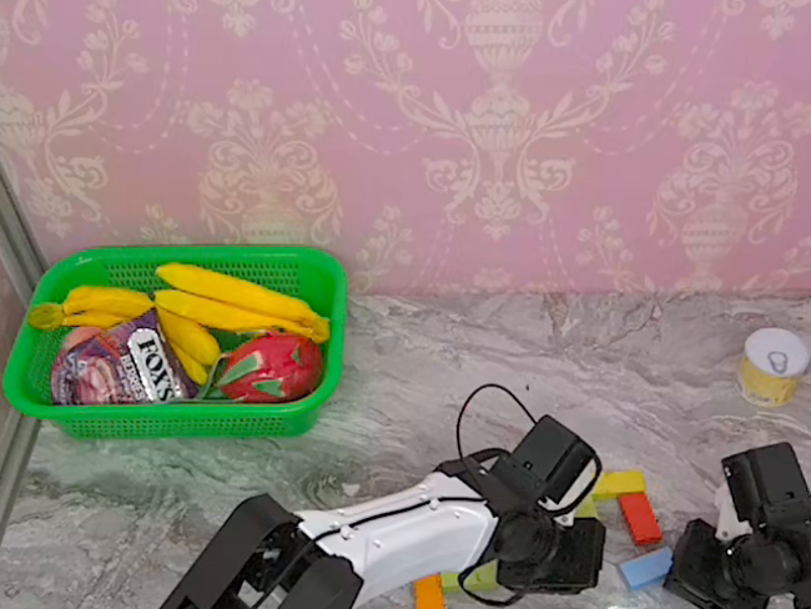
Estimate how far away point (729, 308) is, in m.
1.236
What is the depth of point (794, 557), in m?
0.721
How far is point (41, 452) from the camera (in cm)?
109.3
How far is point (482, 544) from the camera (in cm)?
69.6
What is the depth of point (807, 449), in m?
1.089
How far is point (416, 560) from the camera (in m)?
0.639
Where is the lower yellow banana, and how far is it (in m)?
(195, 352), 1.113 m
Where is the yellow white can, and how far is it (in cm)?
(772, 358), 109.9 cm
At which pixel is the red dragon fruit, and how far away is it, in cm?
(266, 367), 105.2 cm
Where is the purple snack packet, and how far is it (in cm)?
(135, 365), 107.5 cm
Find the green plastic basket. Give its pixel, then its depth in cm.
(31, 370), 107.2 cm
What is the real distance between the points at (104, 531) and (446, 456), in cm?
39.0
